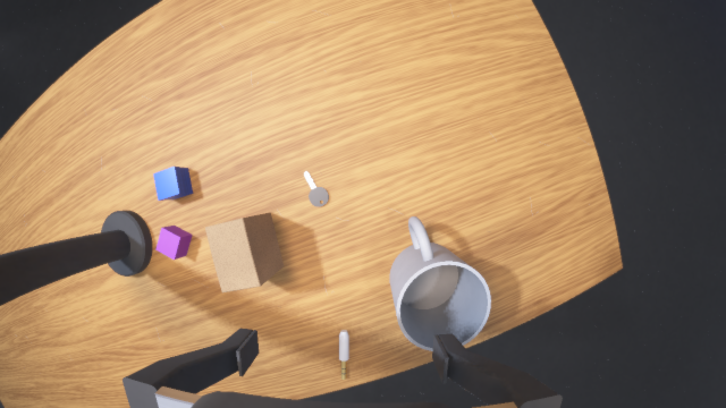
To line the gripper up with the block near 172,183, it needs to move 214 mm to the left.
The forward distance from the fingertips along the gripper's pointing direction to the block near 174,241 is 195 mm.
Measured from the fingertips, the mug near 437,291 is 240 mm away.
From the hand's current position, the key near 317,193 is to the left.
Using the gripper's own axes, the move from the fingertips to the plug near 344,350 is 15 mm to the left, 109 mm down and 213 mm forward.
